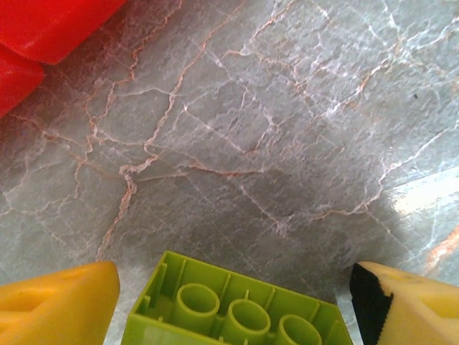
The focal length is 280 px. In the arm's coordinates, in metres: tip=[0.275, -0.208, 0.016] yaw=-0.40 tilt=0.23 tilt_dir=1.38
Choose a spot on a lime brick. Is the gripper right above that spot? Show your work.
Lime brick: pixel (214, 313)
Going straight down, the gripper lands at: (229, 277)
Offset right in the image ≈ -0.003 m
Offset up in the image ≈ 0.001 m
Image right, in the arm's axes = (cos(yaw), sin(yaw)) = (cos(-0.40), sin(-0.40)) = (0.921, -0.389)
Image up, in the arm's axes = (-sin(yaw), cos(yaw)) = (0.389, 0.921)
Move = offset right · image right + offset up · image up = -0.003 · (0.921, -0.389) + 0.001 · (0.389, 0.921) = (-0.002, 0.002) m
Goal = tip + move = (0.275, -0.208) + (-0.002, 0.002) = (0.273, -0.206) m
Length of the move = √((-0.002)² + 0.002²) = 0.003 m
Lined up (within 0.02 m)? 0.003 < 0.02, so yes
